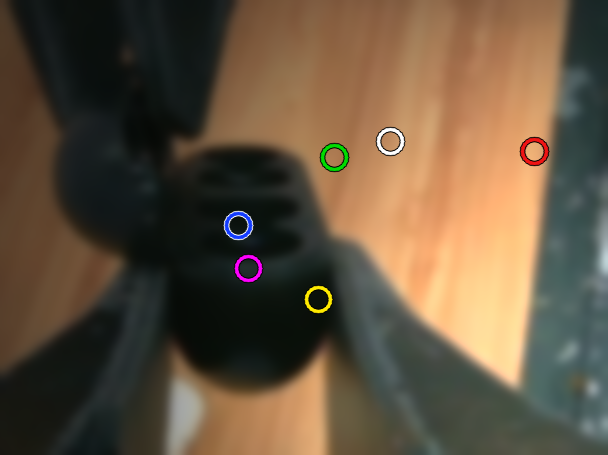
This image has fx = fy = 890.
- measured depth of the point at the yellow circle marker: 12 cm
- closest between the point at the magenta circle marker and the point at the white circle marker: the point at the magenta circle marker
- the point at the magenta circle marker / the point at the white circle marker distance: 47 cm
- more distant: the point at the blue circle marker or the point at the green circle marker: the point at the green circle marker
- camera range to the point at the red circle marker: 56 cm
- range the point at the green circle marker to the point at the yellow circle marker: 46 cm
